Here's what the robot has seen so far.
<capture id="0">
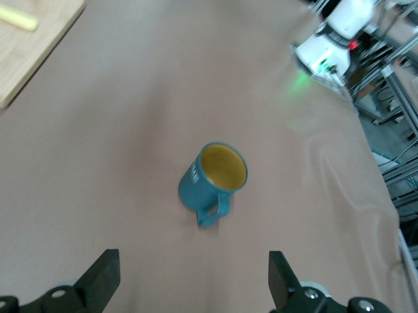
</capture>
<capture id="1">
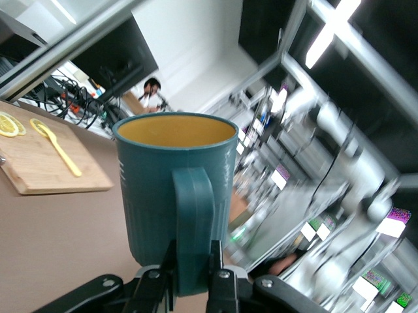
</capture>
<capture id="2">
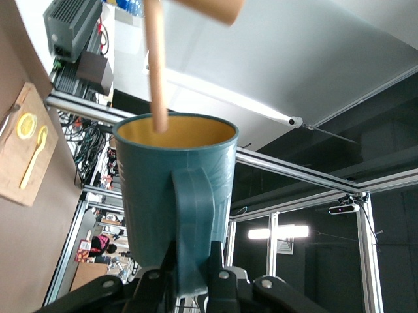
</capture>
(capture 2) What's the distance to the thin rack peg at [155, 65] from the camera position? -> 5.7 inches
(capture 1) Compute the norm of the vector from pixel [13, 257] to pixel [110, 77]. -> 42.0 inches
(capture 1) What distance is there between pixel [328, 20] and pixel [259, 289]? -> 57.2 inches
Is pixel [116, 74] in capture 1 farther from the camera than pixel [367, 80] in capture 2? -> no
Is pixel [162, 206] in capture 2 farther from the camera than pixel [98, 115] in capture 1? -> no
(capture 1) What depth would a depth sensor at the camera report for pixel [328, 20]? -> 48.3 inches
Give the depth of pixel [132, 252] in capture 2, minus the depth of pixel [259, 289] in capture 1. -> 3.0 inches
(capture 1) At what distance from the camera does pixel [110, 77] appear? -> 48.2 inches
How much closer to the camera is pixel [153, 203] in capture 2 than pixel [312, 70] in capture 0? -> 28.9 inches
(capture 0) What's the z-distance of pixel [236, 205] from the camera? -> 18.1 inches
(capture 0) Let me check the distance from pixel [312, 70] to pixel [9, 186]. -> 35.4 inches
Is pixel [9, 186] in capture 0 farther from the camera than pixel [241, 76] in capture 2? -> no
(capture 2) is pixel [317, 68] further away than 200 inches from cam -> no
